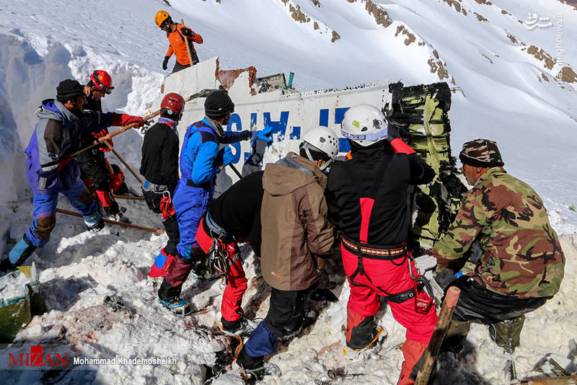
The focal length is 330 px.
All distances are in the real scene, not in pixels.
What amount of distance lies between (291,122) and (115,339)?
3.17 m

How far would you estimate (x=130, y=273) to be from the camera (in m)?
3.98

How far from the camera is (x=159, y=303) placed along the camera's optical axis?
3.61 metres

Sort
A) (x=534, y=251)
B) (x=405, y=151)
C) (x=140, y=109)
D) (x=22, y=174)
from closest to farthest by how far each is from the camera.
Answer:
(x=534, y=251)
(x=405, y=151)
(x=22, y=174)
(x=140, y=109)

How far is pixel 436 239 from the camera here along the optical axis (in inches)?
133

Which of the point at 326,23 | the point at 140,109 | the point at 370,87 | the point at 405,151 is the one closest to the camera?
the point at 405,151

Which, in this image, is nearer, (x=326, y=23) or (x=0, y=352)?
(x=0, y=352)

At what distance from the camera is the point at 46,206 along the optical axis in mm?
3867

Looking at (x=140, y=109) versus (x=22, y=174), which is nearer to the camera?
(x=22, y=174)

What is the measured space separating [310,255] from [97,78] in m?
4.42

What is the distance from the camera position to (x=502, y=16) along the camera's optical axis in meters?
47.1

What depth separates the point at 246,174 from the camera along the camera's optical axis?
532 cm

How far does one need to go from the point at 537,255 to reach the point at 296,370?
6.94 feet

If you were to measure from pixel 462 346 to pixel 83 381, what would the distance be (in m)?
3.05

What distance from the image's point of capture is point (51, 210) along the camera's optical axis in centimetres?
390

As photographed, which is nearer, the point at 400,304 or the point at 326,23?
the point at 400,304

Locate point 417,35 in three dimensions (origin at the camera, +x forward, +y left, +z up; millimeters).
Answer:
(26641, -10296, 12476)

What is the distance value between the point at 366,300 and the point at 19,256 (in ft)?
12.8

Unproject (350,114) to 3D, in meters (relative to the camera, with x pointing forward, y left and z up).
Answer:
(2.54, -0.47, 0.59)

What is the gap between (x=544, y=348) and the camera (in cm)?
298

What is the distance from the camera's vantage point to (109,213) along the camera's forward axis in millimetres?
5473

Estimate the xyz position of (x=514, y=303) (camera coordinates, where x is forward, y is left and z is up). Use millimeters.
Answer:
(2443, -1649, -813)

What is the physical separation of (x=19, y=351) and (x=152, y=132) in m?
2.31
